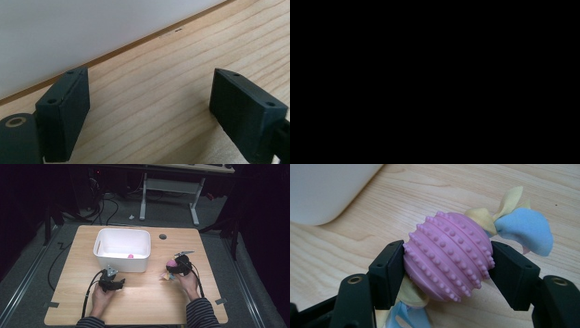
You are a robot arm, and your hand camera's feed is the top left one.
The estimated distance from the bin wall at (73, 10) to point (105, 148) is 0.064 m.
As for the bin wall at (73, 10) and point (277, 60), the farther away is point (277, 60).
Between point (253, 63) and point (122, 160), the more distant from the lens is point (253, 63).
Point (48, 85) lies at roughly 0.101 m from the camera.
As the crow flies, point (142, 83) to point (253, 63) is 0.068 m.
